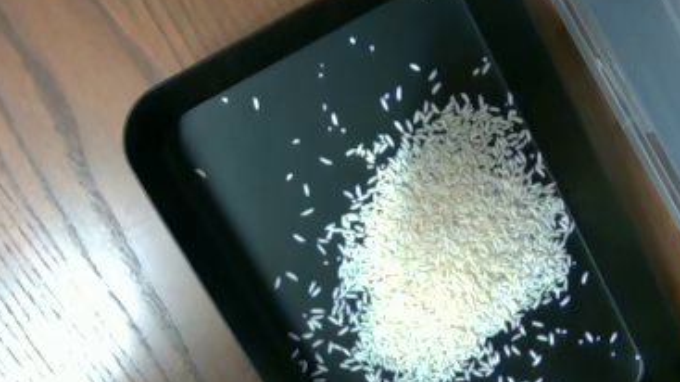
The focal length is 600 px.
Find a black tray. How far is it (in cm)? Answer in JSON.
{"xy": [432, 8], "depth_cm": 30.0}
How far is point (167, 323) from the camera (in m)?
0.309
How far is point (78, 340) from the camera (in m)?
0.305
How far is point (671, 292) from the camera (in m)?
0.331
